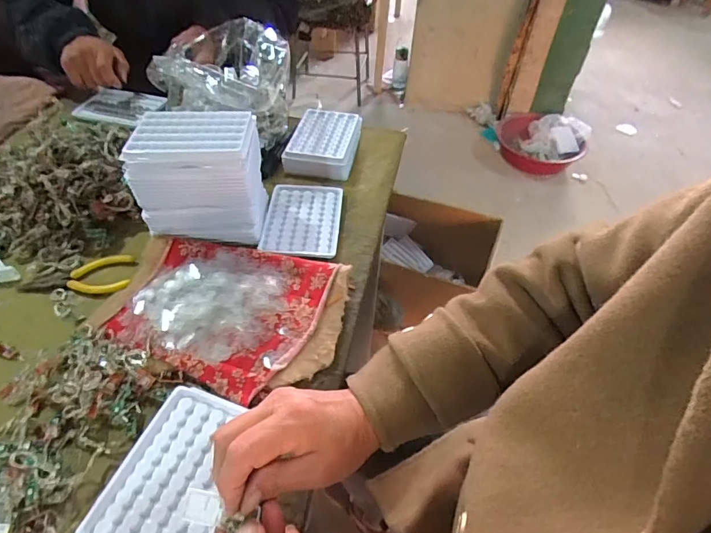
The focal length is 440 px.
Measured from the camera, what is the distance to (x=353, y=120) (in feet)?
2.160

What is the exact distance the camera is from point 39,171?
49.7cm

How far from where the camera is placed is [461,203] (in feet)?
5.989

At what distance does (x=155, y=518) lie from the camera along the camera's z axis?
1.048 ft

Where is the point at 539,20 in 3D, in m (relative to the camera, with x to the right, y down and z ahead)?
(0.650, -0.872, 1.572)

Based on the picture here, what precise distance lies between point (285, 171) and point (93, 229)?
0.260m

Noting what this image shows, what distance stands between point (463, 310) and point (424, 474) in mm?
231

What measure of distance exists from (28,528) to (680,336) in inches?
17.39

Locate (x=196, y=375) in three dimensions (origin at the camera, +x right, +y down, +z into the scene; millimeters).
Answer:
(-150, 102, 403)

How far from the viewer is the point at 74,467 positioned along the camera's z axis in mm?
358

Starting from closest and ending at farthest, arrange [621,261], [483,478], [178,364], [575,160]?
[483,478]
[621,261]
[178,364]
[575,160]

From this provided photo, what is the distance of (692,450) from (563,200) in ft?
5.989

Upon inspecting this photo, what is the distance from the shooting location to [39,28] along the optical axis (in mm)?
765

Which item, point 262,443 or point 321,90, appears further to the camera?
point 321,90

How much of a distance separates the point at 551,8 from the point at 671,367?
1.742 meters

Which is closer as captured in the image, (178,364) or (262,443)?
(262,443)

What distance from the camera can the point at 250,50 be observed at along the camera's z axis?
634 mm

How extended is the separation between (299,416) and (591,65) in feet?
8.100

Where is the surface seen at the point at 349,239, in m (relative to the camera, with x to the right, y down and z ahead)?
(-0.009, -0.034, 0.549)

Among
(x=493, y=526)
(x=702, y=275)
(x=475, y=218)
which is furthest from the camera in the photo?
(x=475, y=218)

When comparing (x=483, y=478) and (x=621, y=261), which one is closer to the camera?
(x=483, y=478)

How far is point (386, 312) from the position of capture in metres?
1.022

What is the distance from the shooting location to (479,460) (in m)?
0.268
